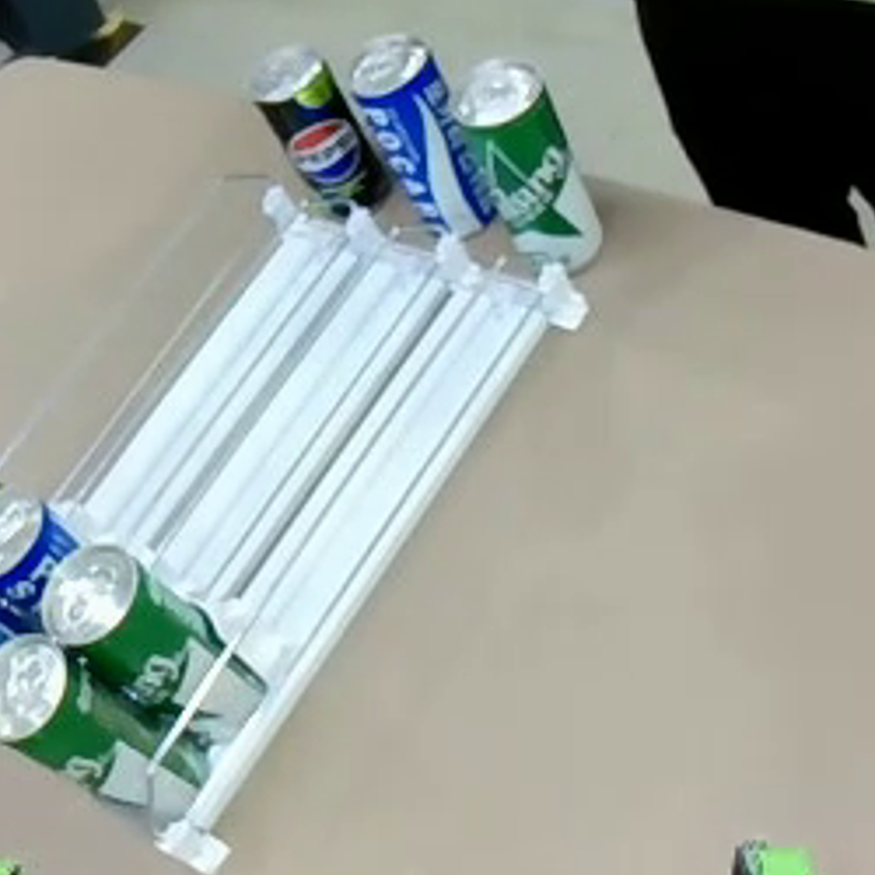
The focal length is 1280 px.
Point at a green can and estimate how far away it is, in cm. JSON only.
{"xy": [519, 148], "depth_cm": 66.5}
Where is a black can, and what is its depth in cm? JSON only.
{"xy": [292, 89], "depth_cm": 75.4}
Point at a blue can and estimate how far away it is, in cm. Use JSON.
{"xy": [400, 96], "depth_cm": 69.5}
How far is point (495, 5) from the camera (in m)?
2.343
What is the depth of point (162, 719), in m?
0.610
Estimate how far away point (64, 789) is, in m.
0.695
